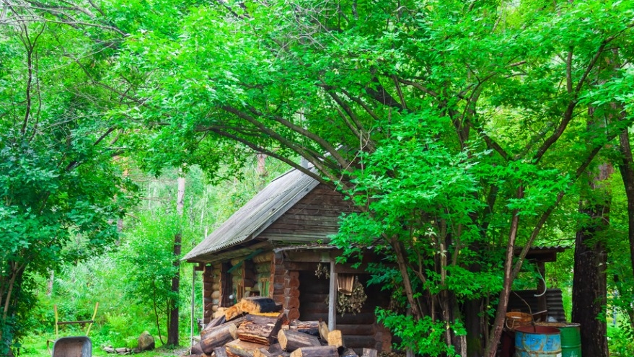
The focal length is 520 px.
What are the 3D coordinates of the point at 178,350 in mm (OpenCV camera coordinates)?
(-4559, 5674, 16689)

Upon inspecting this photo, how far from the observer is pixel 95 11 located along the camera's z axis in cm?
1018

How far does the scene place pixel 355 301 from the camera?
391 inches

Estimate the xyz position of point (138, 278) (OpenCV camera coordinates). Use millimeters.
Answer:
(-6045, 3362, 17151)

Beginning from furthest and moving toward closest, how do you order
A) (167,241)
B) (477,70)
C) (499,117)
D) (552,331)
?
(167,241) → (499,117) → (552,331) → (477,70)

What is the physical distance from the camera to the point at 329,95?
30.8 feet

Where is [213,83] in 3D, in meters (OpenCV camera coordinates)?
(-1.44, -1.31, 7.18)

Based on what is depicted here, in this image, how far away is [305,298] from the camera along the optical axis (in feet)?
36.4

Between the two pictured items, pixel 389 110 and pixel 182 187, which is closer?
pixel 389 110

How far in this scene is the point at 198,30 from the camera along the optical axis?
24.2 feet

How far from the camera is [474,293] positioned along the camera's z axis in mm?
8245

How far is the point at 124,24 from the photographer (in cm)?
943

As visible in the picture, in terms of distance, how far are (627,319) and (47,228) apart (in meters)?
10.5

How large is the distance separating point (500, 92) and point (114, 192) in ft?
26.0

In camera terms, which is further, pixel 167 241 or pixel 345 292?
pixel 167 241

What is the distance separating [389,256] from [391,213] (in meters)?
1.67

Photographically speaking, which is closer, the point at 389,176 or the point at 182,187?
the point at 389,176

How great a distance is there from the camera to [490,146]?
9.01m

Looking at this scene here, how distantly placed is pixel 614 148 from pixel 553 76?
1495mm

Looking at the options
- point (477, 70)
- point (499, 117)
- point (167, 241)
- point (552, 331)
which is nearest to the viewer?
point (477, 70)

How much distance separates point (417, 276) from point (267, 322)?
2.57 m

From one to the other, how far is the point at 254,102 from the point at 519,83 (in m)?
4.36

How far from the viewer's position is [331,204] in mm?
11522
